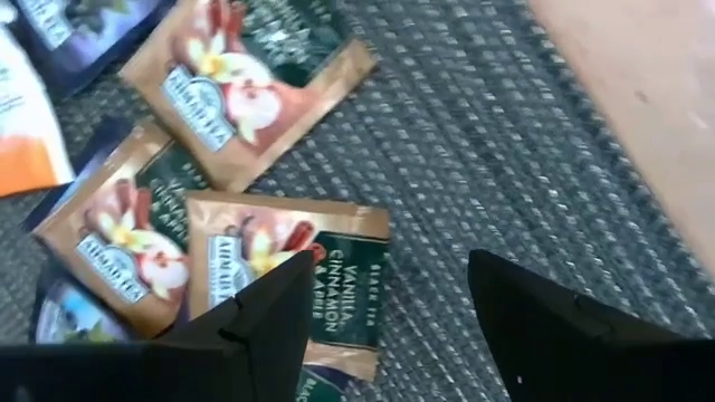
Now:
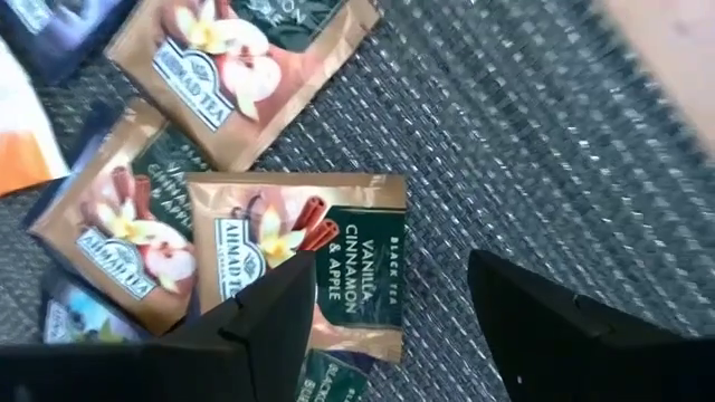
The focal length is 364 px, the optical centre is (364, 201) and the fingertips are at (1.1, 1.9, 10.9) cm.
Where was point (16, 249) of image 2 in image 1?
[15, 246]
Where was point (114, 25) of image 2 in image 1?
[130, 43]
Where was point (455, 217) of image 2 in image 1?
[433, 250]
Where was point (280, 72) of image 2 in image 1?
[281, 104]
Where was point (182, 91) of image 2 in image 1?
[188, 114]
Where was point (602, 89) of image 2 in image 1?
[571, 145]
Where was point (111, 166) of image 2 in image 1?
[115, 178]
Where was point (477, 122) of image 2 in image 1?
[458, 164]
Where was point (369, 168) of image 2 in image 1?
[356, 198]
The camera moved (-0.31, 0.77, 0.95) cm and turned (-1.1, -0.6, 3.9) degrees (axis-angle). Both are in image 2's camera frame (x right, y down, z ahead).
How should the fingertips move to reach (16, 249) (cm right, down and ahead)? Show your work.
Same point in image 1: (15, 246)
Lens distortion: small
With the camera's turn undone = (15, 246) rotated by (1.1, 0.6, -3.9) degrees = (27, 262)
Parallax in y = 262 - 249 = 13 px
Pixels from centre = 262 - 201 = 61 px
Depth = (focal length * move down - pixels from centre * move ahead) / parallax = (364 * 0.77 - 61 * 0.95) / 13 = (280.28 - 57.95) / 13 = 222.33 / 13 = 17.1 cm
Right of the camera: about -16.6 cm
Down from the camera: about 2.3 cm
From the fingertips = (right, down, depth) - fingertips = (-16.6, 2.3, 17.1) - (1.1, 1.9, 10.9) = (-17.7, 0.4, 6.2) cm
Between the fingers? no
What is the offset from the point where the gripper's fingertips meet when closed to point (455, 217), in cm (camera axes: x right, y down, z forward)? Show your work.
Same point in image 1: (433, 250)
Lens distortion: small
With the camera's turn undone = (433, 250) rotated by (1.1, 0.6, -3.9) degrees = (440, 238)
Parallax in y = 238 - 217 = 21 px
Pixels from centre = 238 - 201 = 37 px
Depth = (focal length * move down - pixels from centre * move ahead) / parallax = (364 * 0.77 - 37 * 0.95) / 21 = (280.28 - 35.15) / 21 = 245.13 / 21 = 11.7 cm
Right of the camera = (x - centre x) * depth / focal length = (455 - 364) * 11.7 / 364 = 2.9 cm
Down from the camera = (y - centre y) * depth / focal length = (217 - 201) * 11.7 / 364 = 0.5 cm
From the fingertips = (right, down, depth) - fingertips = (2.9, 0.5, 11.7) - (1.1, 1.9, 10.9) = (1.8, -1.4, 0.8) cm
Between the fingers? maybe
